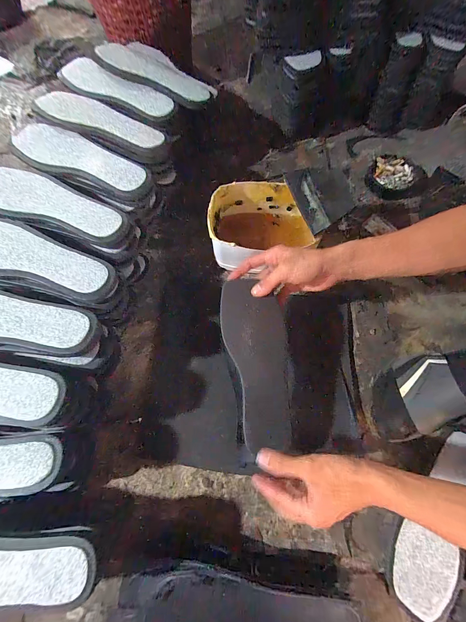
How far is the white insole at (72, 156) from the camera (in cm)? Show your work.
Edges: (11, 138), (149, 176)
Real size ≈ 23.9 cm
Apparent size = √((149 − 11)² + (176 − 138)²) = 143 px
Focal length ≈ 280 px
Depth = focal length × real size ÷ apparent size = 280 × 23.9 ÷ 143 = 46.8 cm
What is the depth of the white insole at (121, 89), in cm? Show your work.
Edges: (62, 66), (168, 117)
Real size ≈ 21.7 cm
Apparent size = √((168 − 62)² + (117 − 66)²) = 118 px
Depth = focal length × real size ÷ apparent size = 280 × 21.7 ÷ 118 = 51.5 cm
